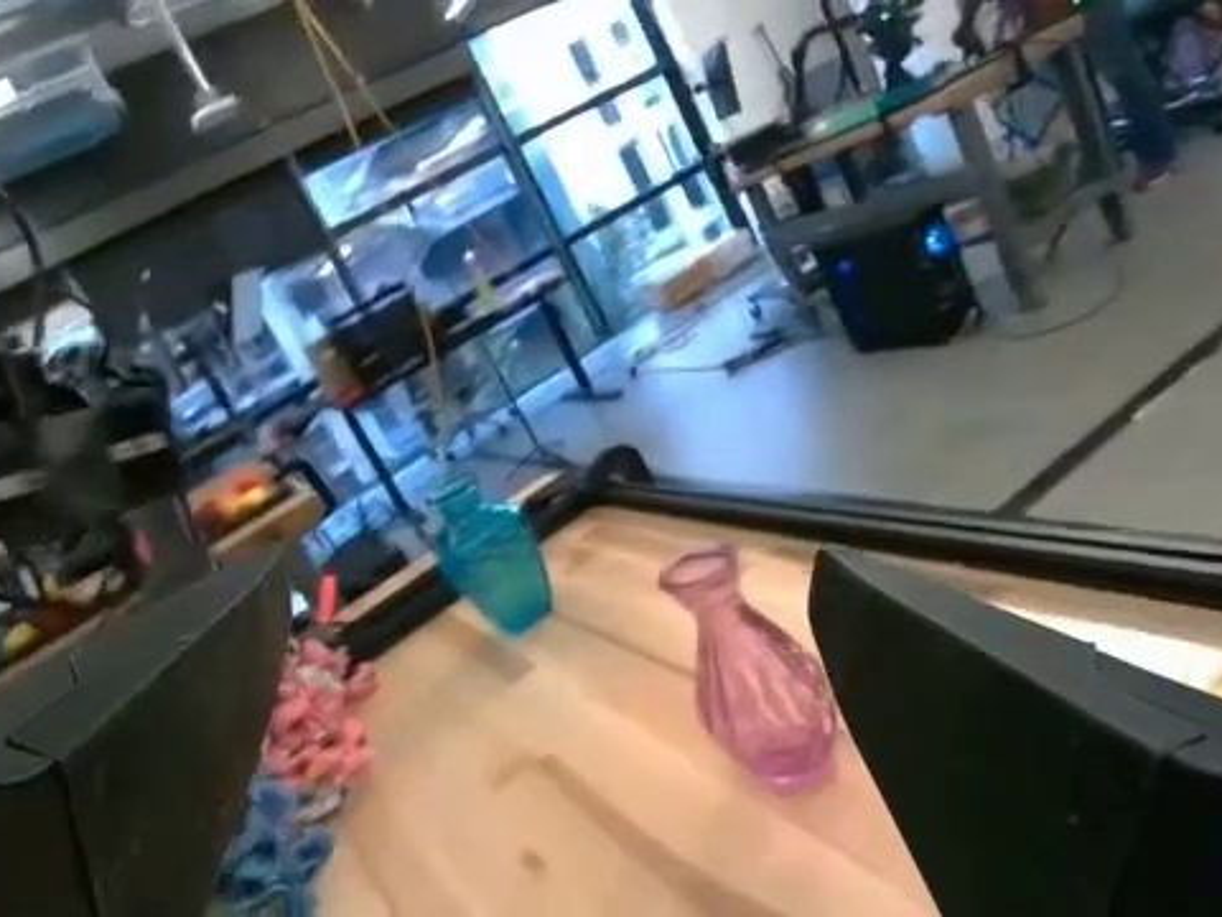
Question: in the frame, does the blue vase located at (487,548) sit left or right of the pink vase located at (765,701)?
Answer: Left

Question: Does the blue vase located at (487,548) have a width below 5 cm?
Answer: No

Question: compared to the blue vase located at (487,548), is the pink vase located at (765,701) closer to or farther from the camera?
Answer: Closer

Question: To reach the pink vase located at (765,701) in this image, which way should the blue vase located at (487,548) go vertically?
Answer: Down

